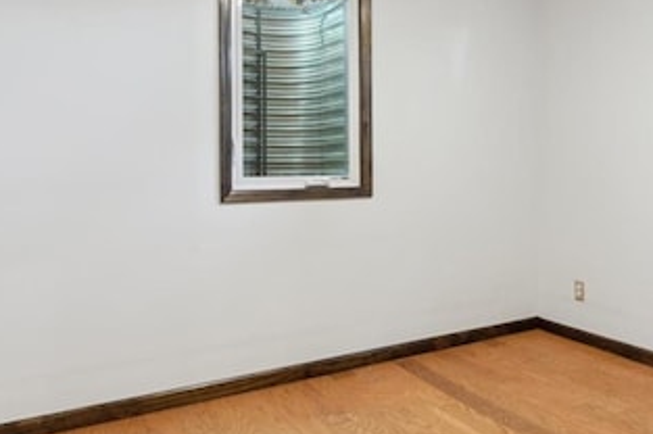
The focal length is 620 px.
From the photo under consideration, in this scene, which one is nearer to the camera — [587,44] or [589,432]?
[589,432]

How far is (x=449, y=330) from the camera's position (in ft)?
12.2

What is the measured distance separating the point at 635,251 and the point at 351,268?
1.61m

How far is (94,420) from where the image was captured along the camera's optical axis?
2.86 m

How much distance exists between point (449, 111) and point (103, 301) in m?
2.08

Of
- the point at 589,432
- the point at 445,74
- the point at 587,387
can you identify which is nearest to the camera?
the point at 589,432

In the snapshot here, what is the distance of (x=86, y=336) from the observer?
2.82m

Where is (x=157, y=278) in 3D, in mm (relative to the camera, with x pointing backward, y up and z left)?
(-2927, -256, 721)

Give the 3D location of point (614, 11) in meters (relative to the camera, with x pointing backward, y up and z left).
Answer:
(-3.30, 1.20, -1.68)

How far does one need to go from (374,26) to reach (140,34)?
121cm

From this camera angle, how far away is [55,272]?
108 inches

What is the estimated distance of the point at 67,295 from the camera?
2.77 meters

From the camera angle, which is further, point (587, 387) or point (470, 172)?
point (470, 172)

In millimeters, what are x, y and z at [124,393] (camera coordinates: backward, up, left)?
(-2913, -737, 837)

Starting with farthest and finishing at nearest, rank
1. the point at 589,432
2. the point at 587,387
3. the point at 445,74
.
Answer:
the point at 445,74 → the point at 587,387 → the point at 589,432

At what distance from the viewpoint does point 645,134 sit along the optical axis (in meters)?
3.20

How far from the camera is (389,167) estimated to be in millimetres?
3453

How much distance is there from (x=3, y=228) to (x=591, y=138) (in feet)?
9.94

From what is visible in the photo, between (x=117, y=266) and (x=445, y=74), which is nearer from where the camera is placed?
(x=117, y=266)

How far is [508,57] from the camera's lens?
12.4 ft

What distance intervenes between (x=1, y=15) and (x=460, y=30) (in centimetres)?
233

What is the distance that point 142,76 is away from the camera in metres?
2.82

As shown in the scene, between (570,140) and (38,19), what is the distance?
2909 mm
